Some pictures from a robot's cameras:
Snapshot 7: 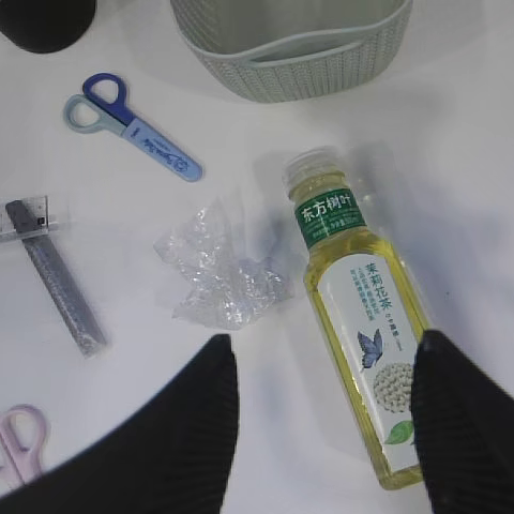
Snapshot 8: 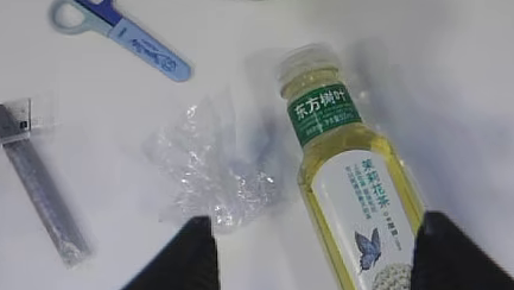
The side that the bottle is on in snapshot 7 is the right.
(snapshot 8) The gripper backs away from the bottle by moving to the left.
